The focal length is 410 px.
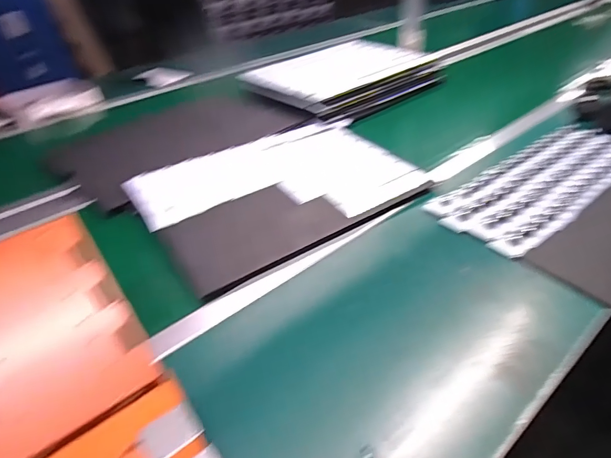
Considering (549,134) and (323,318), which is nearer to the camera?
(323,318)

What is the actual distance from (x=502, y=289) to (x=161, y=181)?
0.616 meters

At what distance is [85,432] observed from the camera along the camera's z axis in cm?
42.6

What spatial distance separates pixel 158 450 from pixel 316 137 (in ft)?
2.211

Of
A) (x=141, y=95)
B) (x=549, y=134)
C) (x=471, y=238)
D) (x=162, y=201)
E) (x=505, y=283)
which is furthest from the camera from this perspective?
(x=141, y=95)

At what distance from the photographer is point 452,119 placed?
5.851ft

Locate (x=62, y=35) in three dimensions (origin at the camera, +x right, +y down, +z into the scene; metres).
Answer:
(-1.075, -0.863, 1.902)

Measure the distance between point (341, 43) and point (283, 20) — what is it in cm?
129.2

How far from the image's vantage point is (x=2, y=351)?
1.432ft

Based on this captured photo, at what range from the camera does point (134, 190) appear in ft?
2.533

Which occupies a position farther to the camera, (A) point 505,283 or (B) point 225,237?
(B) point 225,237

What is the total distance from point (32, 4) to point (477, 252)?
6.831ft

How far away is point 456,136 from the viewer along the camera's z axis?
1829 mm

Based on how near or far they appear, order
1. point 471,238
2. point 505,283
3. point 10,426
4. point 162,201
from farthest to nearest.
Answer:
point 162,201
point 471,238
point 505,283
point 10,426

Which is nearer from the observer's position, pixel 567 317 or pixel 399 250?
pixel 567 317

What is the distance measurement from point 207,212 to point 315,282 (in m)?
0.254

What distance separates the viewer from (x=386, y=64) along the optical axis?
3.583 feet

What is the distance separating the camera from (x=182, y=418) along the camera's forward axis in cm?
42.7

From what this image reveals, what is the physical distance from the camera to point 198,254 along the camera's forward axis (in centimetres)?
64.7

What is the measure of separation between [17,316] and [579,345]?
2.085 feet

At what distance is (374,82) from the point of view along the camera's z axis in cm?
105.6

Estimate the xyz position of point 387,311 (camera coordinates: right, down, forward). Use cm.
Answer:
(12.1, 12.1, 59.3)

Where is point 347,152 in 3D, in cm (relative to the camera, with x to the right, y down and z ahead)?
(9.0, -16.4, 86.7)
